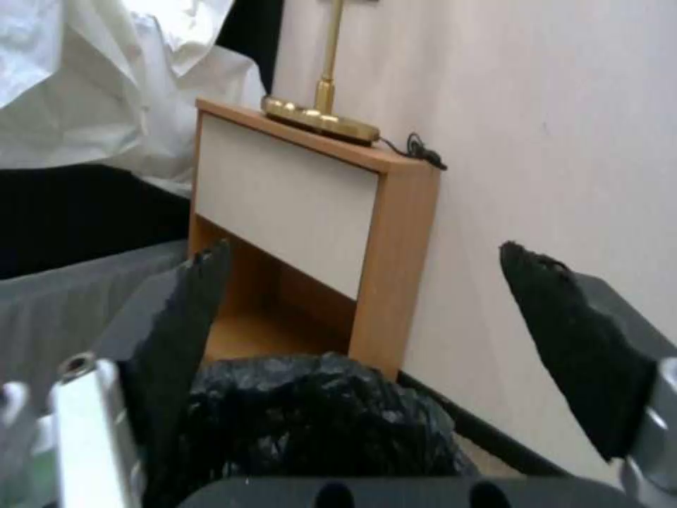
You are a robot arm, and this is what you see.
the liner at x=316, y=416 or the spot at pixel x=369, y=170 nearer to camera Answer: the liner at x=316, y=416
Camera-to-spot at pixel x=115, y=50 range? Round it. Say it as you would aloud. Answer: forty-six centimetres
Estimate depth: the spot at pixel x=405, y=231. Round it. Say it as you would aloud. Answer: sixty-two centimetres
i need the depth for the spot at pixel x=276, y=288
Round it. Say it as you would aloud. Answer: ninety-five centimetres
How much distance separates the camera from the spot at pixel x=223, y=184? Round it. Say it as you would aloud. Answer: sixty-three centimetres
